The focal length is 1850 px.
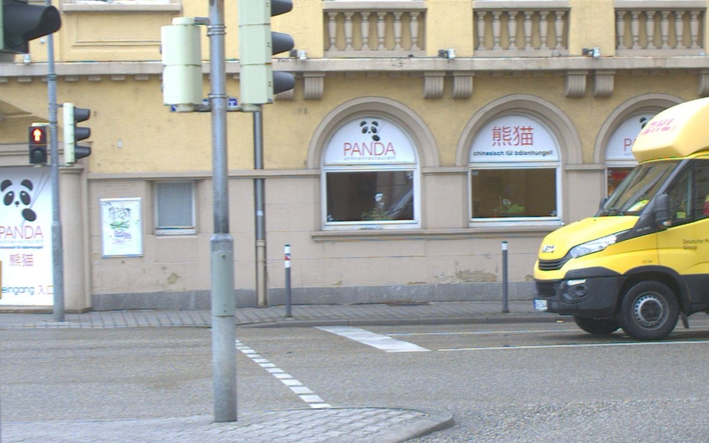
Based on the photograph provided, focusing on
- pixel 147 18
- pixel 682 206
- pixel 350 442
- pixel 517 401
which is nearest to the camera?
pixel 350 442

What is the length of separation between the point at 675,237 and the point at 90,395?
325 inches

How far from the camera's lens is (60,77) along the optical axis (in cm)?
2786

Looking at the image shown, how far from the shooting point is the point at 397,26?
28591 millimetres

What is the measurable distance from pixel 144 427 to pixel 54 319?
1433cm

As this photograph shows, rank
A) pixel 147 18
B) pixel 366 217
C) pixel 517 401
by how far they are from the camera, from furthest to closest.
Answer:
pixel 366 217 > pixel 147 18 > pixel 517 401

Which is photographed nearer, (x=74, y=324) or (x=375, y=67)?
(x=74, y=324)

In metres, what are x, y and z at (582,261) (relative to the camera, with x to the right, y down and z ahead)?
(2.58, 0.46, 20.98)

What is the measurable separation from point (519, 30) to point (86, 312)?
7988 millimetres

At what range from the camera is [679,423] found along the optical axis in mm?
13117

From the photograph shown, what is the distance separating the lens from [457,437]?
12.1 metres

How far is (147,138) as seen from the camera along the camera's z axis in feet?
92.4

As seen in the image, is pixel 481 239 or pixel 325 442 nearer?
pixel 325 442

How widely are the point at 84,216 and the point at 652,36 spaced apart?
9.29 metres

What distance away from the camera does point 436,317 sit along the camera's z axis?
26.3 m

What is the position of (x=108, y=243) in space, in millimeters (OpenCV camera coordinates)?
(-3740, 323, 28091)

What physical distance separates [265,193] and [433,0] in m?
3.91

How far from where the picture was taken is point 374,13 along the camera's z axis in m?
28.5

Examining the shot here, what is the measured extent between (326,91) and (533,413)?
15280mm

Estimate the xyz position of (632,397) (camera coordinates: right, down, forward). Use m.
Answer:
(2.24, 1.41, 14.94)

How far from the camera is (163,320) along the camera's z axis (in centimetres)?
2629

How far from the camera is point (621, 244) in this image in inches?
827
